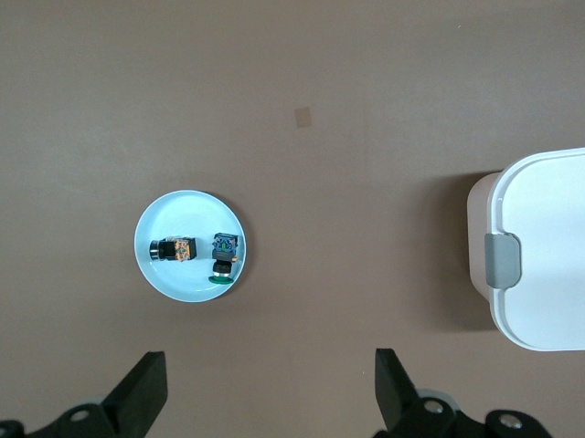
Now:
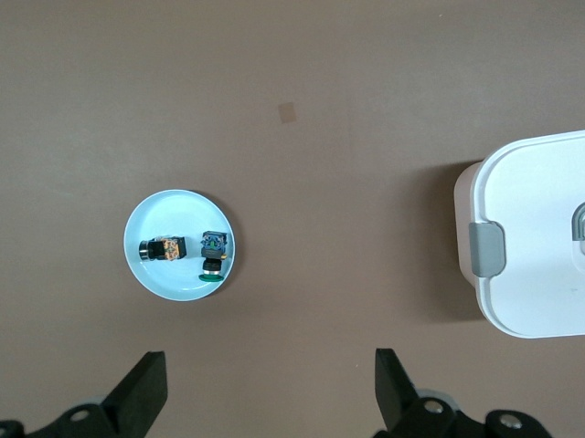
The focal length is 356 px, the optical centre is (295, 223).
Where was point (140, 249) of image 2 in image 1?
[150, 249]
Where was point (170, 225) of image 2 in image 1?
[181, 226]
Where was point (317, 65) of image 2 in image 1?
[335, 71]
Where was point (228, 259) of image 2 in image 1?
[238, 262]
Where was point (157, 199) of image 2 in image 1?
[169, 199]
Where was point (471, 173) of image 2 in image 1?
[487, 184]
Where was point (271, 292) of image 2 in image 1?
[280, 296]
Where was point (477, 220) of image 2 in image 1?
[494, 231]
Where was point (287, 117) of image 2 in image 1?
[303, 122]
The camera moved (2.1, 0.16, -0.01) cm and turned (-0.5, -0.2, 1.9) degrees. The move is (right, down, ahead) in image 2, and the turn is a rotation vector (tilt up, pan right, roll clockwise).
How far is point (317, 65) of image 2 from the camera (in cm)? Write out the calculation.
Match in image 1: (335, 71)
Lens distortion: small
Corrected for the turn = (335, 71) rotated by (0.5, 0.2, -1.9) degrees = (331, 66)
Disparity in x = 331 - 317 = 14 px
Pixels from centre = 331 - 295 = 36 px
Depth = (focal length · move right - pixels from centre · move ahead) / disparity = (356 · 2.1 - 36 · (-0.01)) / 14 = (747.6 - (-0.36)) / 14 = 747.96 / 14 = 53.4 cm
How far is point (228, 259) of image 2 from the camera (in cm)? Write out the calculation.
Match in image 1: (238, 262)
Lens distortion: small
Corrected for the turn = (238, 262) rotated by (0.5, 0.2, -1.9) degrees = (241, 261)
Disparity in x = 241 - 228 = 13 px
Pixels from centre = 241 - 295 = -54 px
Depth = (focal length · move right - pixels from centre · move ahead) / disparity = (356 · 2.1 - (-54) · (-0.01)) / 13 = (747.6 - 0.54) / 13 = 747.06 / 13 = 57.5 cm
